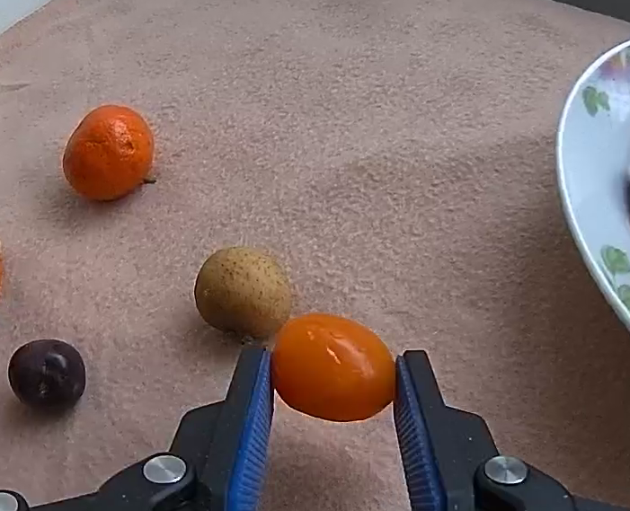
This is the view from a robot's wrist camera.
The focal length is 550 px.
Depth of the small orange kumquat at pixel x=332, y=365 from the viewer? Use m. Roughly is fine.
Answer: 0.11
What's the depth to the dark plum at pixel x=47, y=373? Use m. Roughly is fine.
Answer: 0.15
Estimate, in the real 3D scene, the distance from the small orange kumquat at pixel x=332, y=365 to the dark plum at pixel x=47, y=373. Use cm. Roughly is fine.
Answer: 10
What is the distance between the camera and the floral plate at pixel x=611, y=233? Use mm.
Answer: 141
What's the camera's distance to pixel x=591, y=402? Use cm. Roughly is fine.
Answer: 14
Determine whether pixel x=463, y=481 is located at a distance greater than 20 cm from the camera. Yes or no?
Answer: no
